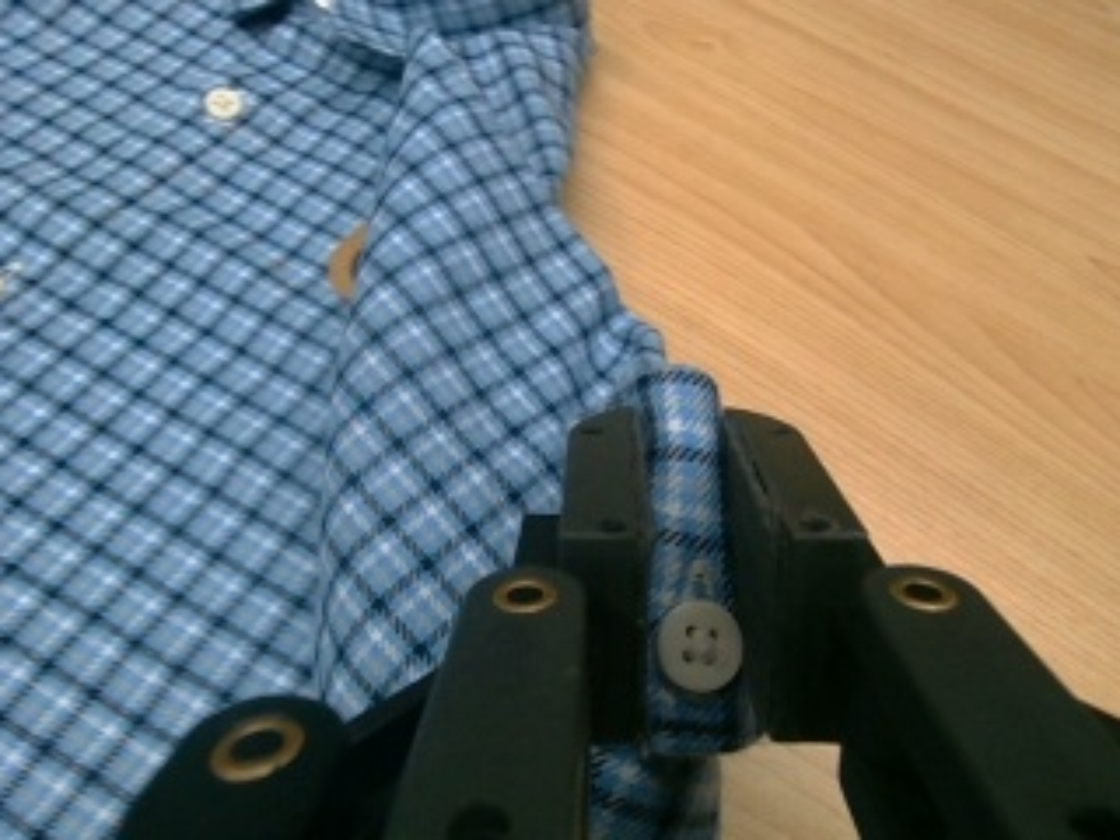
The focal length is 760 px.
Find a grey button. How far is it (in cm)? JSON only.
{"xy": [701, 649], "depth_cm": 8.9}
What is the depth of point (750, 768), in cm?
15.8
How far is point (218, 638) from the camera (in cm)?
15.5
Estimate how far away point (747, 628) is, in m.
0.087
